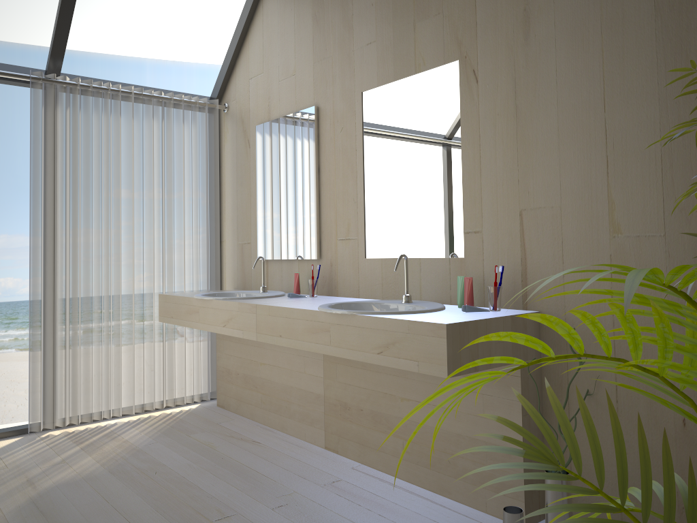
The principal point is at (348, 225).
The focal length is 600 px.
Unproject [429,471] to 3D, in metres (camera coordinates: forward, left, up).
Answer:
(2.55, -0.34, -1.04)

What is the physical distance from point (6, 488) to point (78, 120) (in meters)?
2.04

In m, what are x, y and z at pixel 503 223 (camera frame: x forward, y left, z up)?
(2.44, -0.63, 0.01)

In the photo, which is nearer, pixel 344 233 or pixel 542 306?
pixel 542 306

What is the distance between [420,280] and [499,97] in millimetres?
891

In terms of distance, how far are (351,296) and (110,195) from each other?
168cm

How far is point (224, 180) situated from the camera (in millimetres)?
4293

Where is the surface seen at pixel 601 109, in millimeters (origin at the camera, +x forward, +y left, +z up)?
(2123, -891, 406)

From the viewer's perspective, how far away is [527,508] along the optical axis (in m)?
2.19

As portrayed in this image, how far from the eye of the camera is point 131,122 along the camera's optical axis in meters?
3.83

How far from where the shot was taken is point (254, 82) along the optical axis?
13.1 feet

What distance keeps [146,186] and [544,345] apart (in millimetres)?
3604

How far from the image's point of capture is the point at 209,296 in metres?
3.60

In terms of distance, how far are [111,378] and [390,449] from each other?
1934 mm

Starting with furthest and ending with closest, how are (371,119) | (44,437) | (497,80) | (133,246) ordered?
(133,246) > (44,437) > (371,119) > (497,80)

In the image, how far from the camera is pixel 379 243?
302 cm

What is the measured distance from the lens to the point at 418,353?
206cm

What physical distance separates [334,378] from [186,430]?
106 cm

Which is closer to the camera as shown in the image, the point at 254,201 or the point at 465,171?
the point at 465,171

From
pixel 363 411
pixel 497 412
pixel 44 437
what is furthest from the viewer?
pixel 44 437

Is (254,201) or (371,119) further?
(254,201)

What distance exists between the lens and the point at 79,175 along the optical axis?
361 centimetres

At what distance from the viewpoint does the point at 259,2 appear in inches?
155
